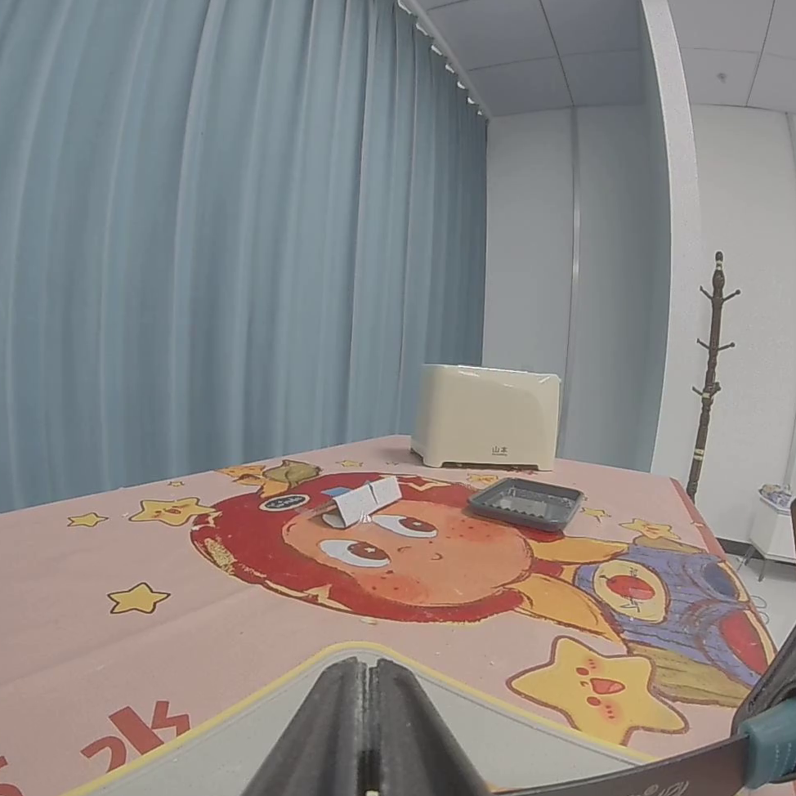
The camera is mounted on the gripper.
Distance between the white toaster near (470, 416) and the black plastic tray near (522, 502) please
About 0.208 meters.

